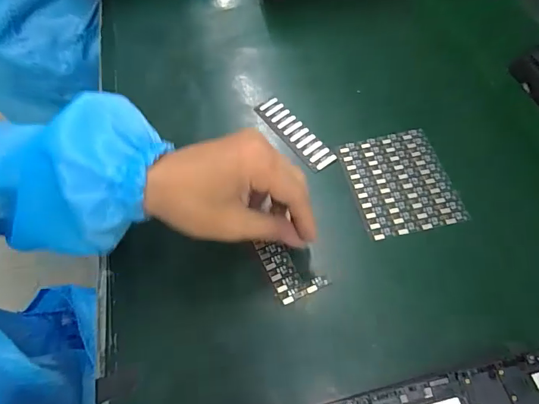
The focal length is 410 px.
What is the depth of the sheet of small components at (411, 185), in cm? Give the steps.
Edge pixels: (383, 135), (422, 230)
True span ≈ 8.8 cm
Span in pixels = √((422 - 383)² + (230 - 135)²) = 103 px
Distance = focal length × true span / span in pixels = 410 × 8.8 / 103 = 35.0 cm
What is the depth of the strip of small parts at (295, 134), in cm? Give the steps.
Edge pixels: (264, 102), (328, 166)
True span ≈ 8.5 cm
Span in pixels = √((328 - 264)² + (166 - 102)²) = 91 px
Distance = focal length × true span / span in pixels = 410 × 8.5 / 91 = 38.3 cm
